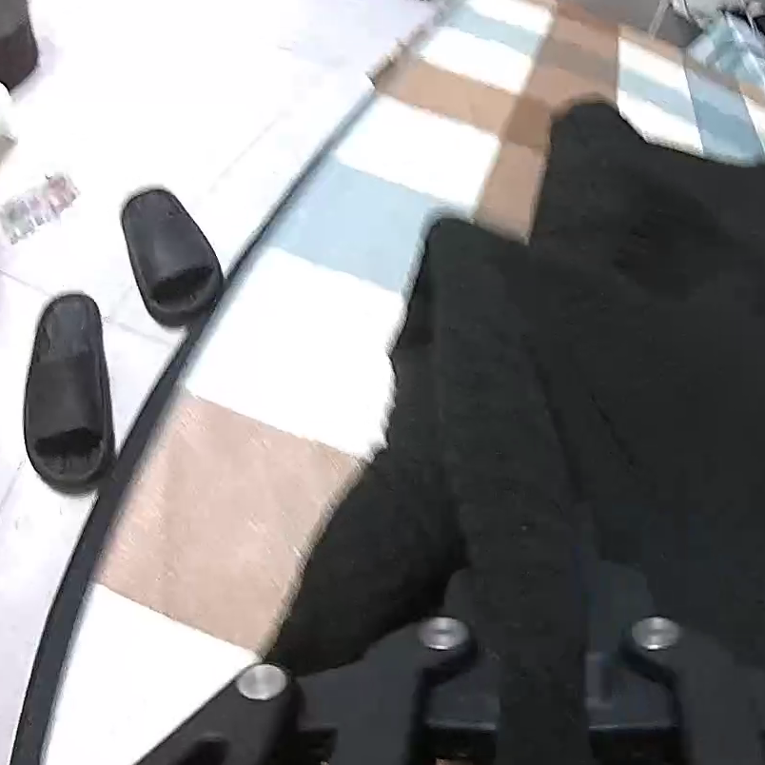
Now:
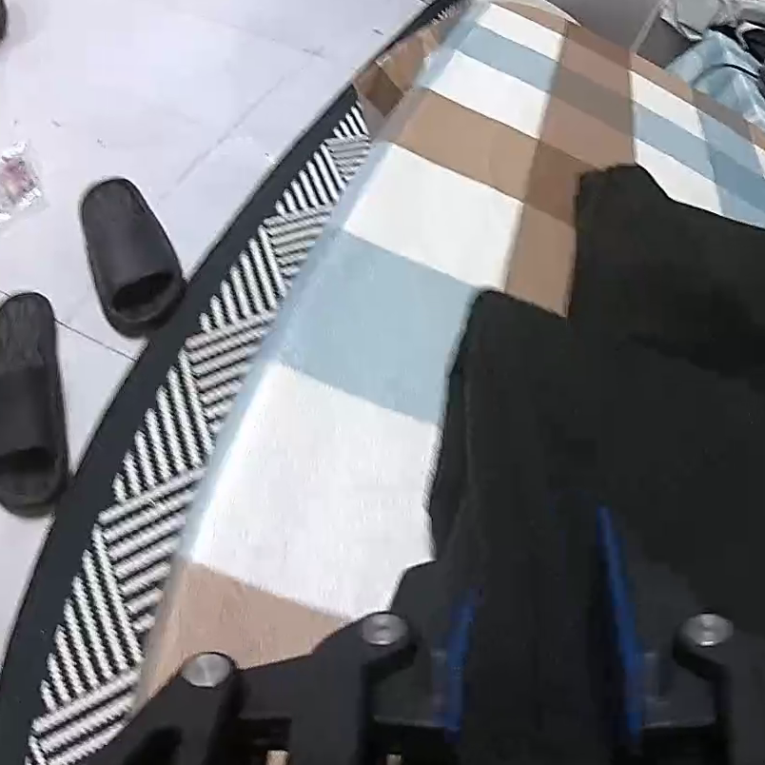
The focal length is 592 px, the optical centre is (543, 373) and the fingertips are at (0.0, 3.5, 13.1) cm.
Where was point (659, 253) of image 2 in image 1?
[627, 179]
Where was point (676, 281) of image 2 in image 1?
[644, 204]
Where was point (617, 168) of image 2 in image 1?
[582, 105]
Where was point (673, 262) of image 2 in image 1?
[641, 188]
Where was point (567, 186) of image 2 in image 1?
[542, 129]
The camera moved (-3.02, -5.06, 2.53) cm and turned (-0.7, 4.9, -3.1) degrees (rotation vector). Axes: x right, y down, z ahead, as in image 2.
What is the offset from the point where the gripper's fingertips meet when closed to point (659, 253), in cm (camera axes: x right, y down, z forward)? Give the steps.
Same point in image 1: (627, 179)
Lens distortion: too large to triangulate
Depth by eye ≈ 25.9 cm
Right of the camera ≈ 5.2 cm
Down from the camera ≈ -5.4 cm
Offset = (right, down, depth) − fingertips = (5.2, -5.4, 25.9) − (0.0, 3.5, 13.1) = (5.2, -8.9, 12.8) cm
Between the fingers? no
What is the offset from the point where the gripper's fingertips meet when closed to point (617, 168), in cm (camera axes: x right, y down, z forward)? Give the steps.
Same point in image 1: (582, 105)
Lens distortion: too large to triangulate
Depth by eye ≈ 28.7 cm
Right of the camera ≈ 3.8 cm
Down from the camera ≈ -10.4 cm
Offset = (right, down, depth) − fingertips = (3.8, -10.4, 28.7) − (0.0, 3.5, 13.1) = (3.8, -13.9, 15.6) cm
Between the fingers? no
